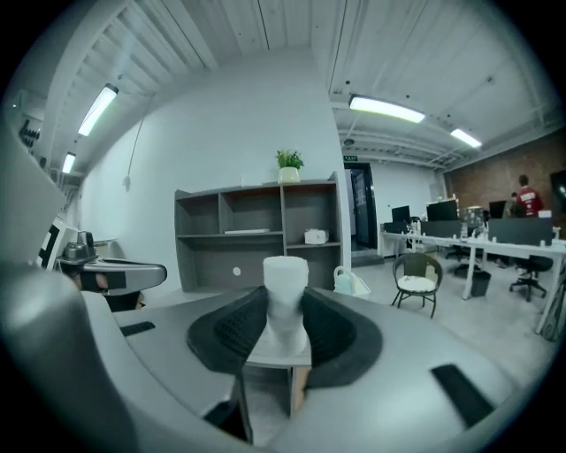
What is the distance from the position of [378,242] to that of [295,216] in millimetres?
3183

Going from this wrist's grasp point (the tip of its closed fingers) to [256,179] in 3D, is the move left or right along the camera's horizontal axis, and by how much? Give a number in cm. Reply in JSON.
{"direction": "left", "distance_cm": 12.7}

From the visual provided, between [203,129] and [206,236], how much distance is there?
29.74 inches

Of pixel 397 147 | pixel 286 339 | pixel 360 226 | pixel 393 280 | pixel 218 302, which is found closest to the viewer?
pixel 218 302

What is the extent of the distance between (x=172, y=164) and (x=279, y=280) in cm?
114.6

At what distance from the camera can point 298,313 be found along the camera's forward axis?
0.332 ft

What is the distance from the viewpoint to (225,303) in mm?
70

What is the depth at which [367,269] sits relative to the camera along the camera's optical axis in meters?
2.52

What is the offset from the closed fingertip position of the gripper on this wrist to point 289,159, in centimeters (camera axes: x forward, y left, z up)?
(45.4, -2.9, 34.2)

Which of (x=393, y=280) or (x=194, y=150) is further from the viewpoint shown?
(x=393, y=280)

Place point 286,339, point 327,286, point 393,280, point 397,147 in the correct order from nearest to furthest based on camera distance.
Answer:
1. point 286,339
2. point 327,286
3. point 393,280
4. point 397,147

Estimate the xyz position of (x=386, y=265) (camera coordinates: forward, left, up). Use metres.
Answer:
(2.530, -2.323, -0.943)

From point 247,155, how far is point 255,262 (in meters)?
0.61

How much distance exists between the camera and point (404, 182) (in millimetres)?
2773

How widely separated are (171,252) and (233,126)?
93.8cm

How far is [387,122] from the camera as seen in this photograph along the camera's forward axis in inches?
64.40

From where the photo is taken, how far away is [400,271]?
81.24 inches

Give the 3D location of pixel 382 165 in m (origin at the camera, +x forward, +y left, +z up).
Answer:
(2.863, -2.557, 1.558)

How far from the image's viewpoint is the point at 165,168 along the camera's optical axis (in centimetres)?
75.2

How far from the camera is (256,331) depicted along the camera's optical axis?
0.285 feet

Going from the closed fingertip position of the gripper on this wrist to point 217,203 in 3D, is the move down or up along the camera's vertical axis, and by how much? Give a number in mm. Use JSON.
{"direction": "up", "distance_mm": 176}

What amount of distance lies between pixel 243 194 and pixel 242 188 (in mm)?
63

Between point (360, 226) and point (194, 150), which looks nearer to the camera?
point (194, 150)

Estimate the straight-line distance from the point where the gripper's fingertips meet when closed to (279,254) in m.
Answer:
0.60

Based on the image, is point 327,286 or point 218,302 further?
point 327,286

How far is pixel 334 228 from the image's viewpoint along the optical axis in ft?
2.00

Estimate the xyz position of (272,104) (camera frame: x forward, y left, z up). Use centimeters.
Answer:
(69.6, 7.8, 78.1)
